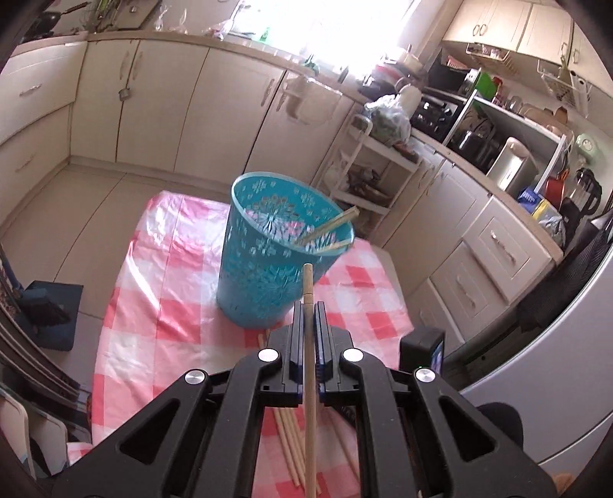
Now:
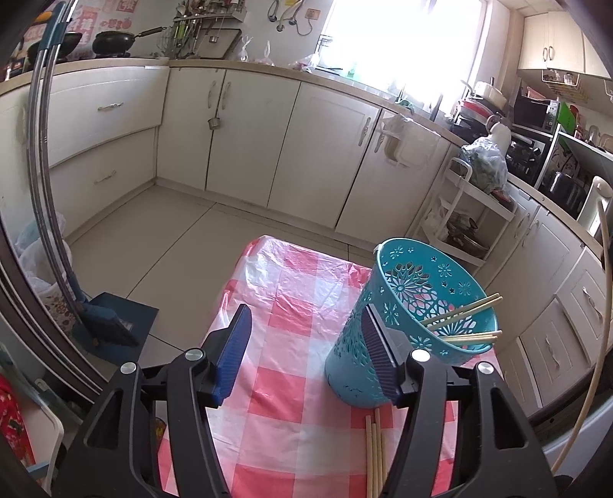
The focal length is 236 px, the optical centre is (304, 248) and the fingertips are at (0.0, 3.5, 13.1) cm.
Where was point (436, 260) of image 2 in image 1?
[298, 191]
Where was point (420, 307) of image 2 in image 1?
[292, 234]
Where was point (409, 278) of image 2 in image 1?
[277, 209]
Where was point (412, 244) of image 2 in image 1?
[273, 179]
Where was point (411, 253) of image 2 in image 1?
[273, 187]
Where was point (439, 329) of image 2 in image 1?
[309, 247]
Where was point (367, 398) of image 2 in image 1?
[251, 314]
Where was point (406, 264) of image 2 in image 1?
[271, 198]
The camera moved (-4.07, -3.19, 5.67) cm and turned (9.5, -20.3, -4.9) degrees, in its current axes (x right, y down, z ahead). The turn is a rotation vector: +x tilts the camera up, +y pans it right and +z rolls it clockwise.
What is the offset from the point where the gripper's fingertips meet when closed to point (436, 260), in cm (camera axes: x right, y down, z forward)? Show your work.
Same point in image 1: (298, 191)
Lens distortion: too large to triangulate
Depth by eye ≈ 22.2 cm
Right of the camera ≈ 13.9 cm
Down from the camera ≈ 1.2 cm
From the fingertips = (right, down, depth) − fingertips = (13.9, 1.2, 22.2) − (0.0, 3.5, 13.1) = (13.9, -2.3, 9.1) cm
Between the fingers? no
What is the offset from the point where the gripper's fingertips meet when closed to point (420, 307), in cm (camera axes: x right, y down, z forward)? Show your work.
Same point in image 1: (292, 234)
Lens distortion: too large to triangulate
Depth by eye ≈ 23.7 cm
Right of the camera ≈ 13.0 cm
Down from the camera ≈ 6.6 cm
From the fingertips = (right, down, depth) − fingertips = (13.0, 6.6, 23.7) − (0.0, 3.5, 13.1) = (13.0, 3.1, 10.6) cm
Between the fingers? no
